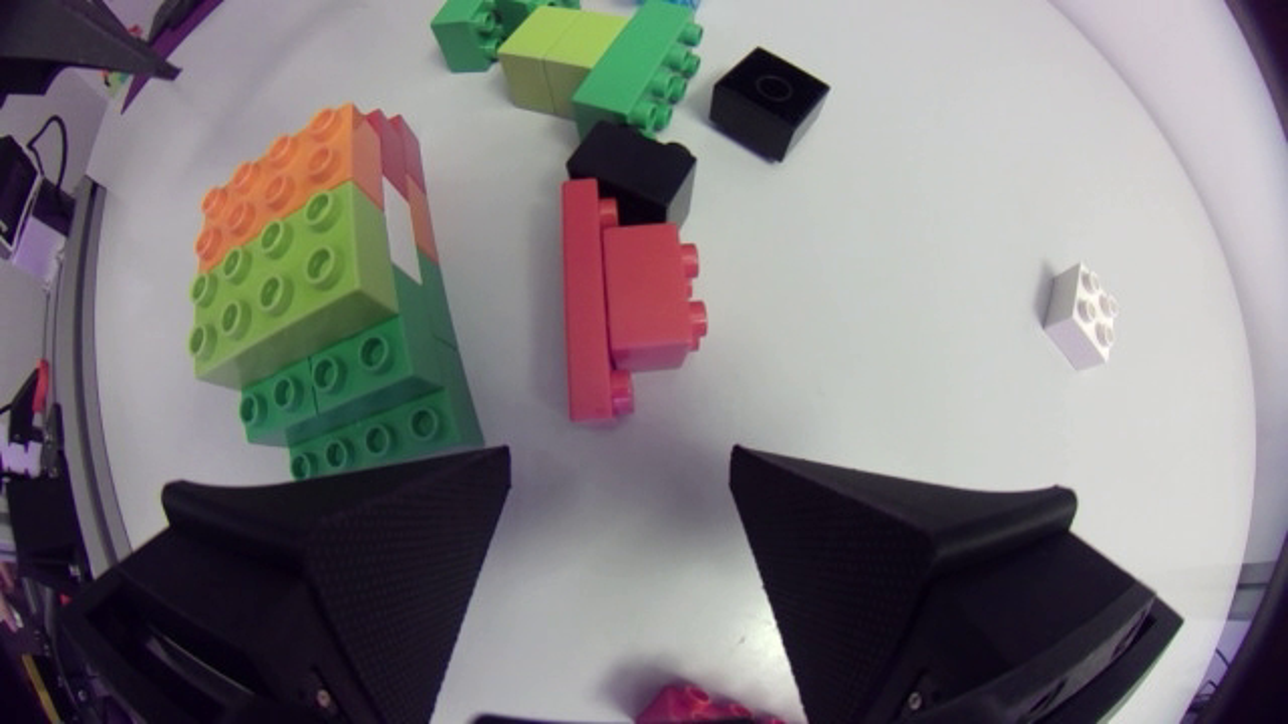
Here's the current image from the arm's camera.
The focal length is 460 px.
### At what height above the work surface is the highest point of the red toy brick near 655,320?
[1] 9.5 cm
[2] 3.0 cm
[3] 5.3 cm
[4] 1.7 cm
[2]

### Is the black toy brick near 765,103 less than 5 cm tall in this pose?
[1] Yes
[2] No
[1]

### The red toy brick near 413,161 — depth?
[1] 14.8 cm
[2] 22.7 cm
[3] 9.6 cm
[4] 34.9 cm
[1]

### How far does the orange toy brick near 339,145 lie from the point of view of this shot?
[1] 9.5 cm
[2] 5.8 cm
[1]

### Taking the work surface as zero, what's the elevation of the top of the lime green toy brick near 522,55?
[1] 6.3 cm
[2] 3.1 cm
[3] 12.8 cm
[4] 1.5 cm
[2]

